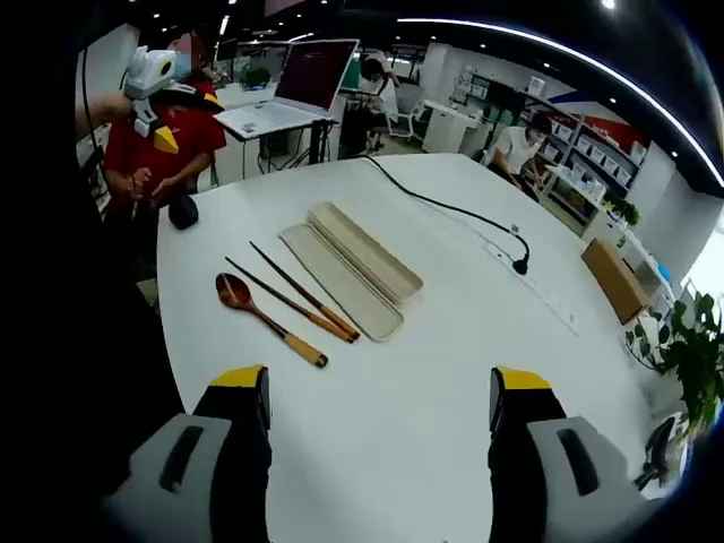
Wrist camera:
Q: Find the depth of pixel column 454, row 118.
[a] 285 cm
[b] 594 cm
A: [a] 285 cm
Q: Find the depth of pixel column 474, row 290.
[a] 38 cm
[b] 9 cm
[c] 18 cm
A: [a] 38 cm
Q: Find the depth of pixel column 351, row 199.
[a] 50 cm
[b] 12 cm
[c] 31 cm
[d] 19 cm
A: [a] 50 cm
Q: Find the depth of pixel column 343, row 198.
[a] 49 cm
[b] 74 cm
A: [a] 49 cm
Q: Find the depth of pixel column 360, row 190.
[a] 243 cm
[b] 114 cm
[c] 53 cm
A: [c] 53 cm
